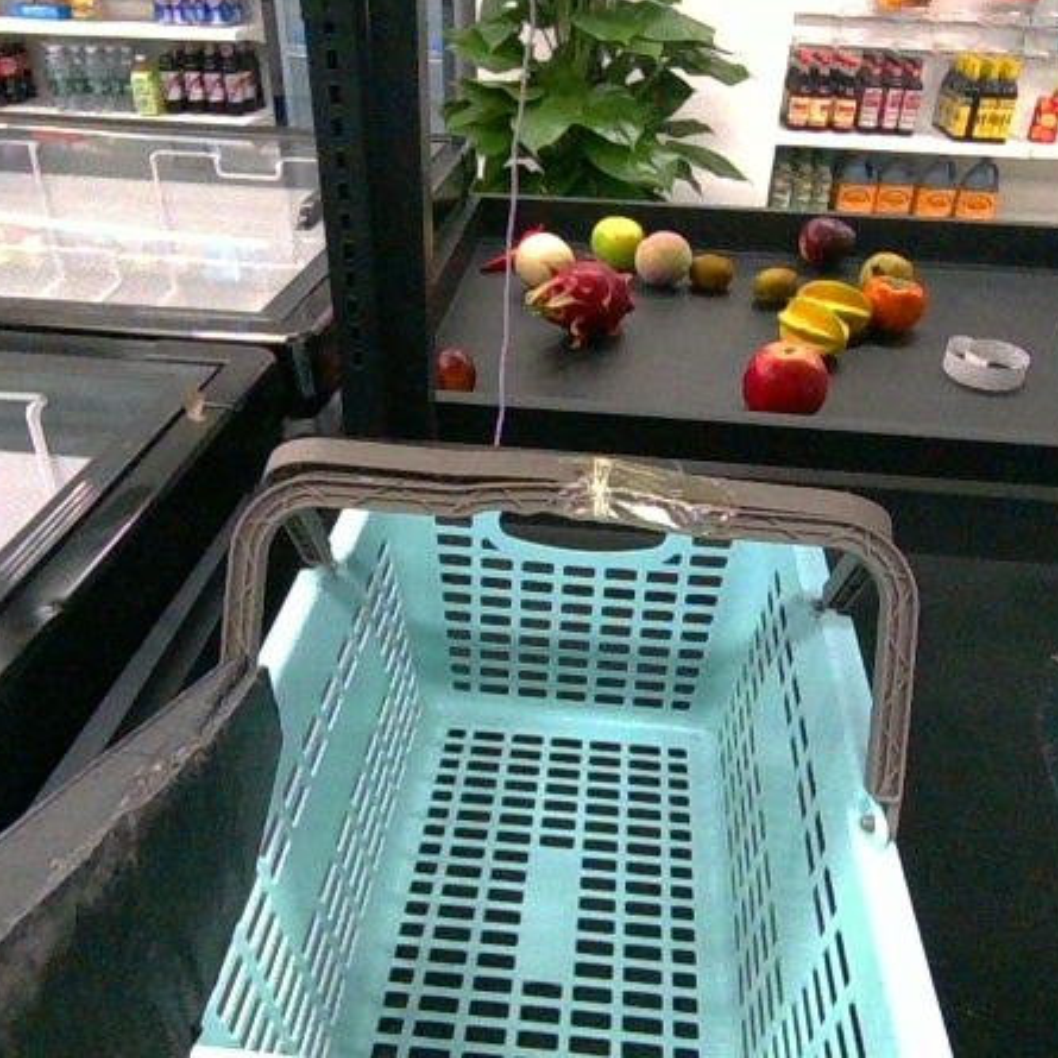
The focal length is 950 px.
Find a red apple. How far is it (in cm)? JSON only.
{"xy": [788, 374], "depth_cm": 108.2}
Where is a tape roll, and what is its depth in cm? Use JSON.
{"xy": [990, 367], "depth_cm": 122.7}
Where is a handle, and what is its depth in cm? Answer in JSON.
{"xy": [312, 474], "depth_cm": 40.5}
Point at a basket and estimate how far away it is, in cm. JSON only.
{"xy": [576, 821], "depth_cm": 62.5}
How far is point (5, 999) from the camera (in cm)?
6.1
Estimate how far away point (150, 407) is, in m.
0.79
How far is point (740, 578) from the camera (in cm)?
63.2
